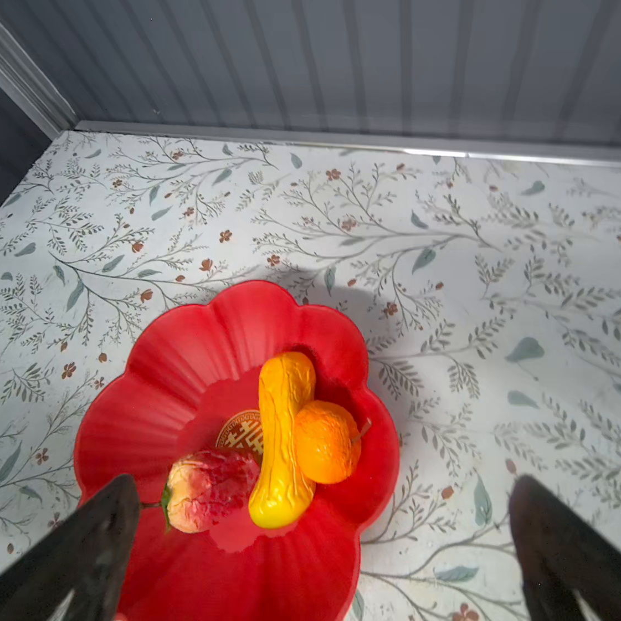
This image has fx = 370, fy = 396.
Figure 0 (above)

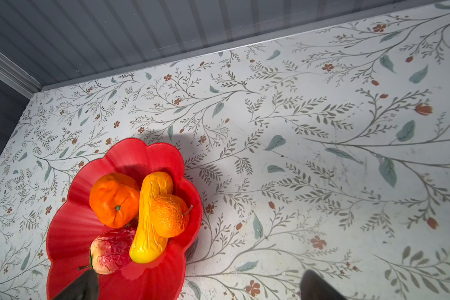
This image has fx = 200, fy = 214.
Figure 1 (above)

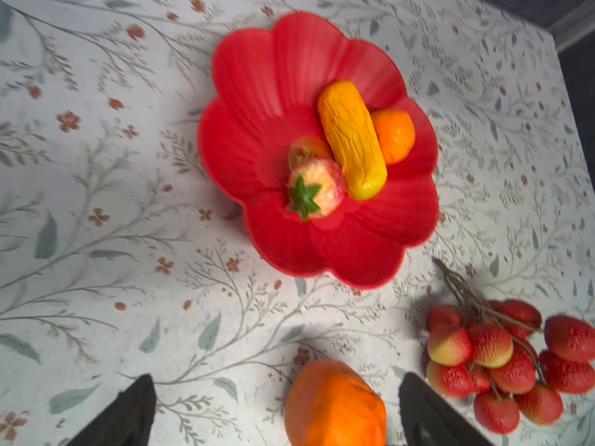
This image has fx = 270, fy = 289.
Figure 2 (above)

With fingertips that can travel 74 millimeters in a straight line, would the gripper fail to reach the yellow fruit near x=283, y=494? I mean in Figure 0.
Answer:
Yes.
